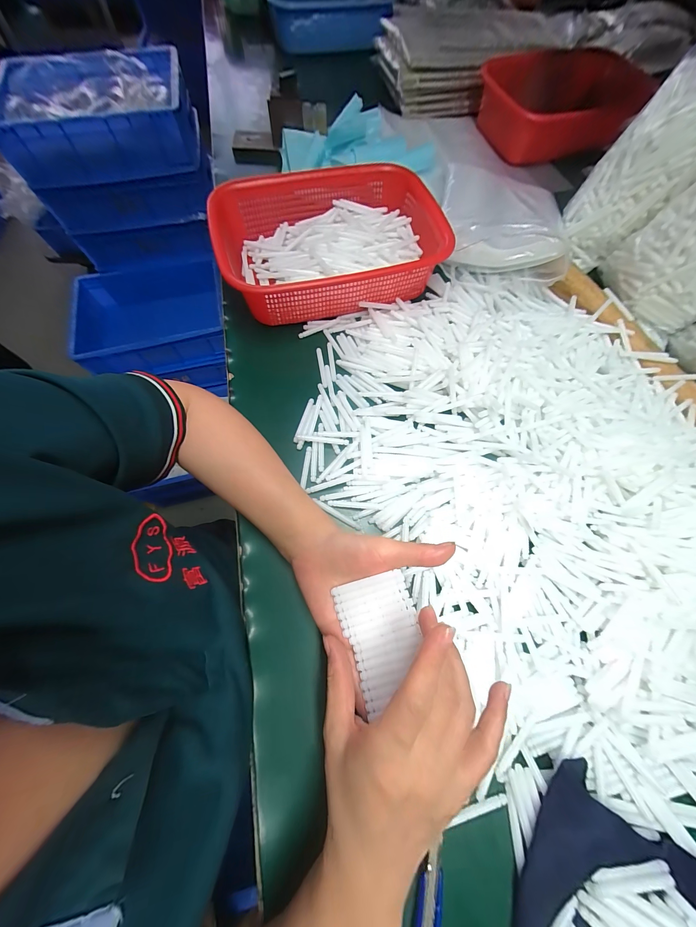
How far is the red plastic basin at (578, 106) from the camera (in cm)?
53.9
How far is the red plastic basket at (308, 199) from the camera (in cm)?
40.5
